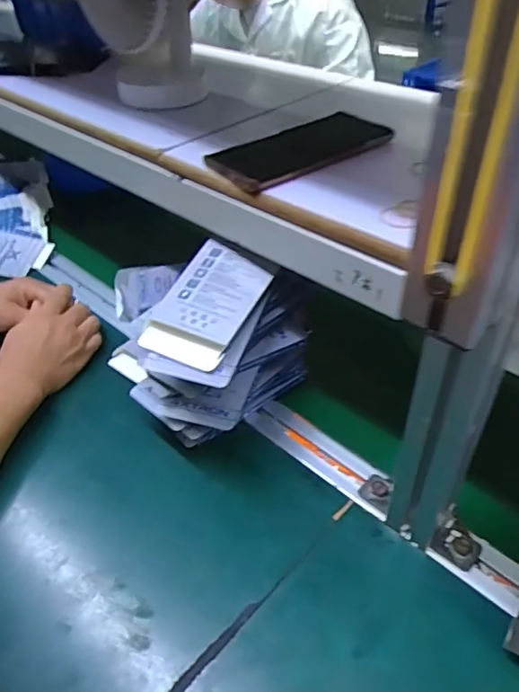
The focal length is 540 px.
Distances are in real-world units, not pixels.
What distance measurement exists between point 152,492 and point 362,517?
0.187 meters

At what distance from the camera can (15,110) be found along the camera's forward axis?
0.641 meters

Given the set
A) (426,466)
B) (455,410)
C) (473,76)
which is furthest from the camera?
(426,466)

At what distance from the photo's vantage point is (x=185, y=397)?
0.477 metres

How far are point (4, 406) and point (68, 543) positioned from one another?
0.142 metres

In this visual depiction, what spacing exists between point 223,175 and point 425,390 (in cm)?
23.6

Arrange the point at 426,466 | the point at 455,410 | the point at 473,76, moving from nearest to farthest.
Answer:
the point at 473,76
the point at 455,410
the point at 426,466

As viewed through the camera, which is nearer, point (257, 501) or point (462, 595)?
point (462, 595)

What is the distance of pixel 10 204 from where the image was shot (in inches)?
31.87

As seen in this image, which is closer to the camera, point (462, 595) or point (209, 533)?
point (462, 595)

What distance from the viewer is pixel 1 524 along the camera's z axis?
1.592ft

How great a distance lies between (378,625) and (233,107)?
52.3 cm

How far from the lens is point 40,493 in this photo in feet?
1.636

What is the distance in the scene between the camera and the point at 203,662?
0.387 meters

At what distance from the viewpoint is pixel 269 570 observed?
43.3 centimetres

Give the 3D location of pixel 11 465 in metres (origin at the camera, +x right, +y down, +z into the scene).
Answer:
(-0.238, 0.114, 0.514)

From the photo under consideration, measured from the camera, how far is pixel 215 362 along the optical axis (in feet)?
1.406

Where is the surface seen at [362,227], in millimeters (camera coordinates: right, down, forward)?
(78, -89, 406)

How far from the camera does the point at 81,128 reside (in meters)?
0.536

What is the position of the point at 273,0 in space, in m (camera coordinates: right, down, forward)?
(0.030, -0.734, 1.141)

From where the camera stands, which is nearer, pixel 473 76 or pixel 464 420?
pixel 473 76

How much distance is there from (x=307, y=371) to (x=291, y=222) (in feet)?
0.650
